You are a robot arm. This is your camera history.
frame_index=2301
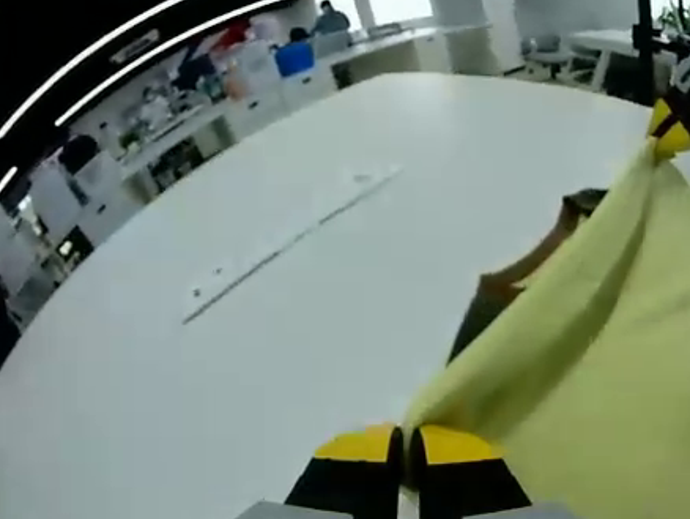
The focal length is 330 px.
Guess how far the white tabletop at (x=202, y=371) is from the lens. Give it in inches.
9.8 in

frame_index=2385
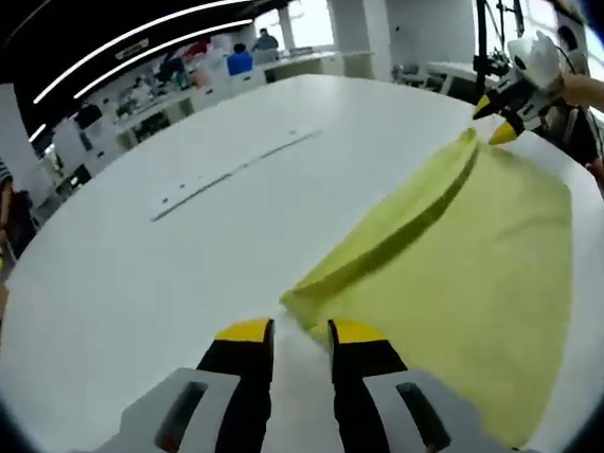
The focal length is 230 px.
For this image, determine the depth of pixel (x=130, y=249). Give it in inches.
8.7 in

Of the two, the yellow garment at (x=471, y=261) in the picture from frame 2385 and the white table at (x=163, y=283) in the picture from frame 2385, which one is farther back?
the white table

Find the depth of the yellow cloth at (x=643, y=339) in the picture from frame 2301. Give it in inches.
5.0 in

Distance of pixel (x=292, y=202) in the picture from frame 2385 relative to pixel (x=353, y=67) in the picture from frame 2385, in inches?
160.0 in

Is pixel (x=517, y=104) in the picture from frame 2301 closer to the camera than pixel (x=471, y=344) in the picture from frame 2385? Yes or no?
no

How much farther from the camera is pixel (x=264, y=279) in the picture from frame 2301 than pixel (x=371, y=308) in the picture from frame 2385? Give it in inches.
7.1 in

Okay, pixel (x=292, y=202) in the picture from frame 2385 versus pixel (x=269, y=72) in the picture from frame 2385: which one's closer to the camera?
pixel (x=292, y=202) in the picture from frame 2385

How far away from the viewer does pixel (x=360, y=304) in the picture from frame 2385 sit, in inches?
5.3 in

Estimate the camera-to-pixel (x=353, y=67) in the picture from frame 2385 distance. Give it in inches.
122.2 in

